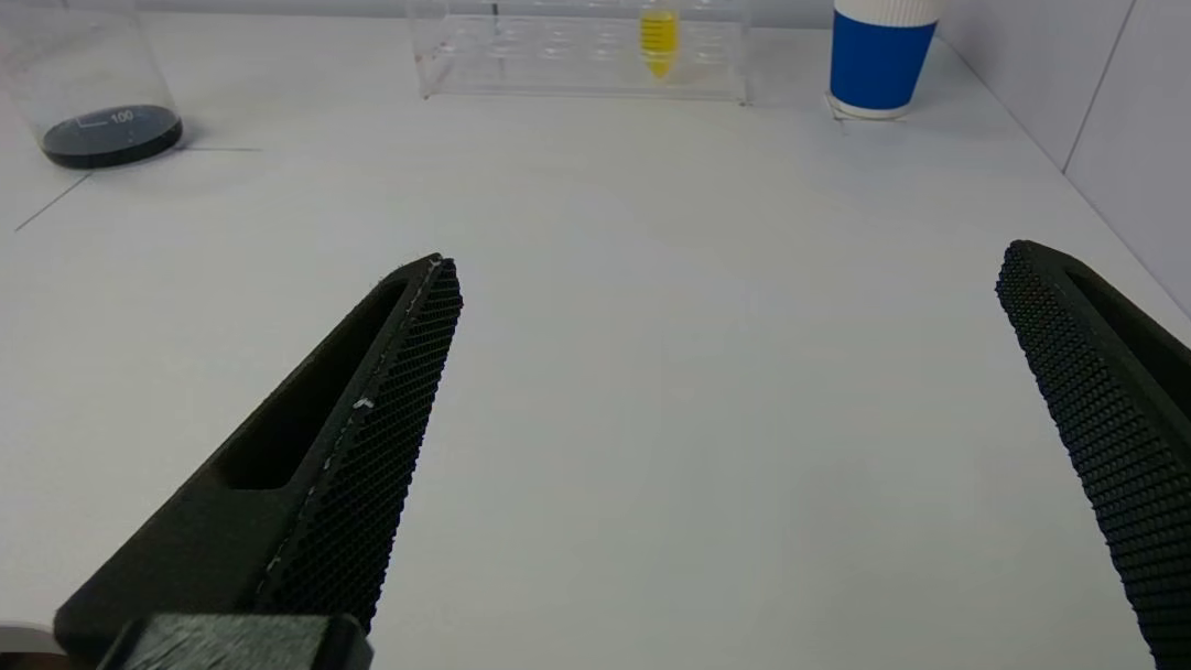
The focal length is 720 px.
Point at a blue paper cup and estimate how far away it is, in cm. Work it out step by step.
Location: (886, 17)
Edge pixels: (832, 37), (929, 42)
Size in the image = √((929 - 832)² + (42 - 37)²) = 97 px
Physical size ≈ 6.3 cm
Depth = focal length · physical size / size in the image = 720 · 6.3 / 97 = 46.8 cm
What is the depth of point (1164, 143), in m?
0.359
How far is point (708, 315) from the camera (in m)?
0.333
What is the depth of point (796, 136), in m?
0.482
